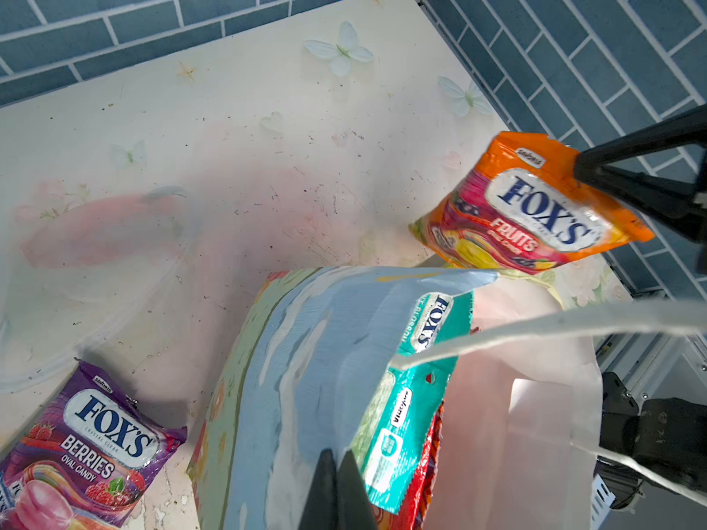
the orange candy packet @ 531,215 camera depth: 23.3 centimetres
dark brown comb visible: no
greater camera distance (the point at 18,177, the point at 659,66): the point at 659,66
